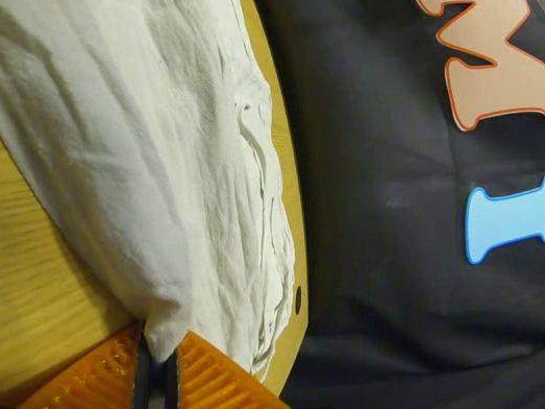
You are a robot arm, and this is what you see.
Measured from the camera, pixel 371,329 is 772 mm away.
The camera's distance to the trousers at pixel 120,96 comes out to 99 mm.
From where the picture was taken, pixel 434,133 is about 638 mm away.
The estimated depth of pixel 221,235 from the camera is 204 mm.
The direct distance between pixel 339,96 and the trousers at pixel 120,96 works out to 642 mm.
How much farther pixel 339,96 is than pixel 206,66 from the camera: 488 mm.
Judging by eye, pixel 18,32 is 63 mm from the camera.
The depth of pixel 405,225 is 695 mm.
